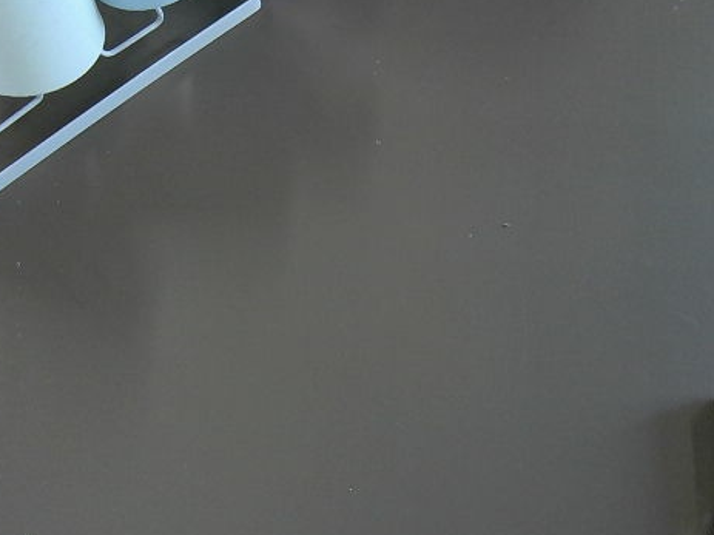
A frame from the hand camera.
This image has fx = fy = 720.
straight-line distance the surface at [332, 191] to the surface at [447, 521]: 20 centimetres
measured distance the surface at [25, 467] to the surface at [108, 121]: 21 centimetres
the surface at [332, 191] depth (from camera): 44 centimetres
